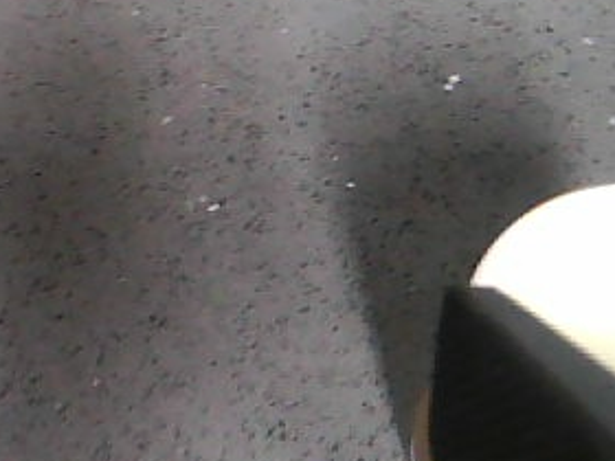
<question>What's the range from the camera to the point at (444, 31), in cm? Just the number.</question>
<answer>42.2</answer>
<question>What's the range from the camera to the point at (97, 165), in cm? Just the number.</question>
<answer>38.9</answer>
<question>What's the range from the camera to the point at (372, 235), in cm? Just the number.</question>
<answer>39.1</answer>
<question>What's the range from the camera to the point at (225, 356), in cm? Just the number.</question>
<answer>37.0</answer>
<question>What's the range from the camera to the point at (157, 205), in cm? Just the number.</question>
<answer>38.6</answer>
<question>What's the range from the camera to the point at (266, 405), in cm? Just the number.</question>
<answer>36.7</answer>
